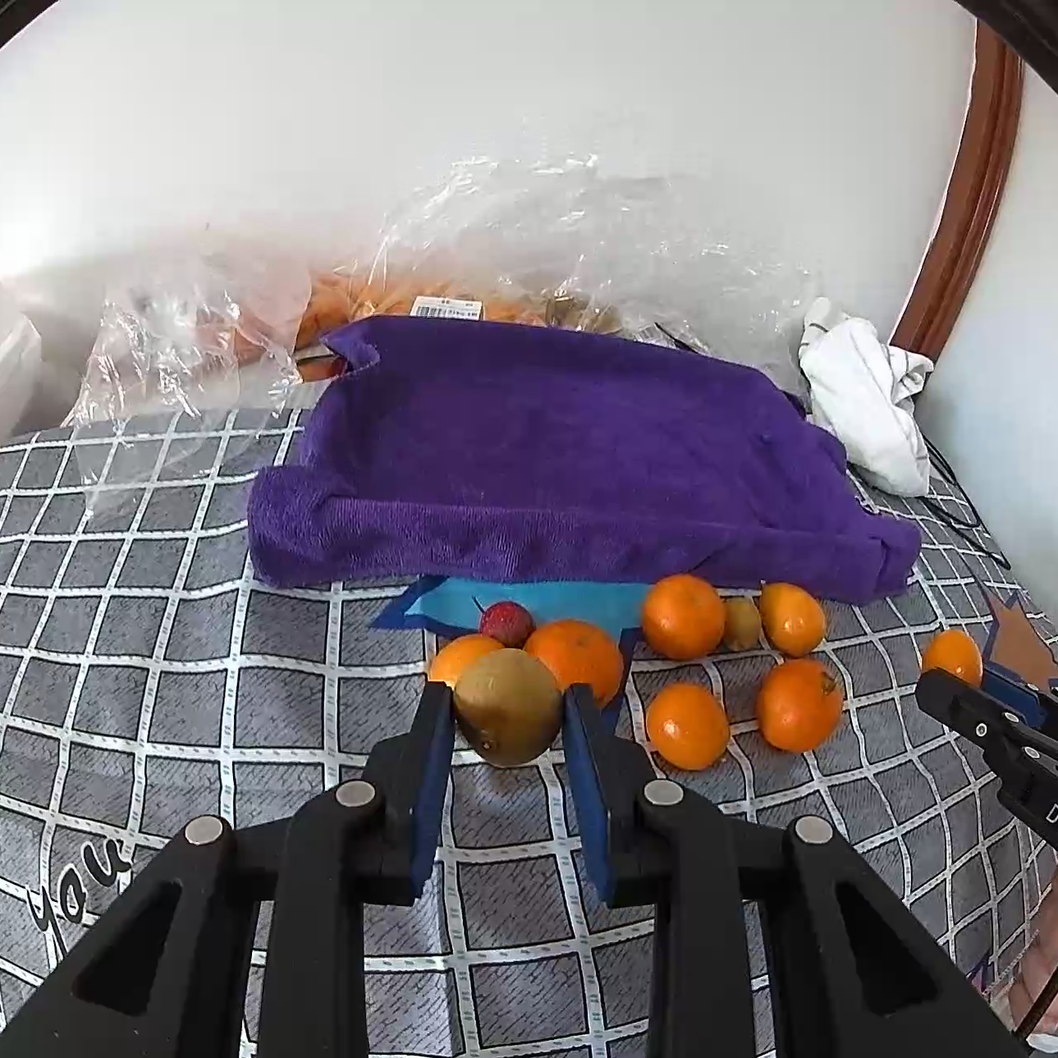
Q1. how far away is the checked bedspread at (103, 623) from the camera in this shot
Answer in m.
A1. 0.184m

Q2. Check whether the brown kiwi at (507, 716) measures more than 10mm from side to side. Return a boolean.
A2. true

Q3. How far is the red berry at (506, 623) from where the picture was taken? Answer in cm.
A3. 20.1cm

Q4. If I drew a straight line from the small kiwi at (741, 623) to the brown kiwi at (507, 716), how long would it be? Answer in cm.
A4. 15.6cm

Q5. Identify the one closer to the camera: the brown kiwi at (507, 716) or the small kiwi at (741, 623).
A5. the brown kiwi

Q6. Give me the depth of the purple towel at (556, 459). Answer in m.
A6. 0.294m

